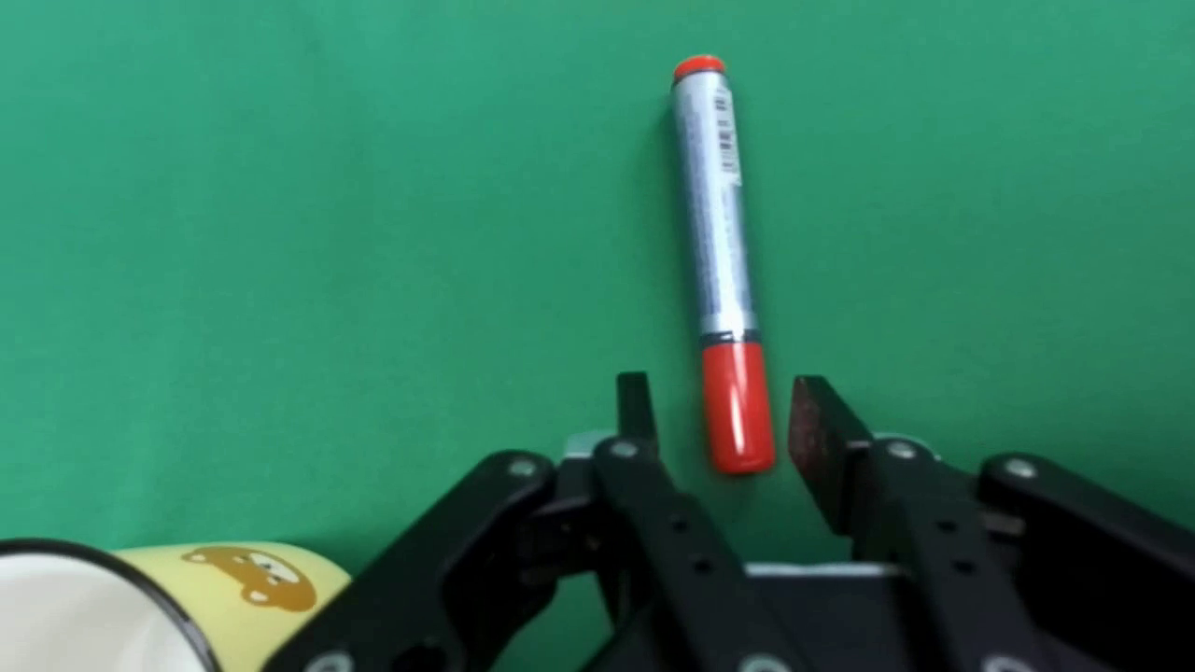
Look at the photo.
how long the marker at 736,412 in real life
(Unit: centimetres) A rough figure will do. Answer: close to 13 cm
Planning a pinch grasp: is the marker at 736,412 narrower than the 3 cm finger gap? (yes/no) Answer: yes
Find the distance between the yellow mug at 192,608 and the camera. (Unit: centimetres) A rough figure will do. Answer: The depth is 14 cm.
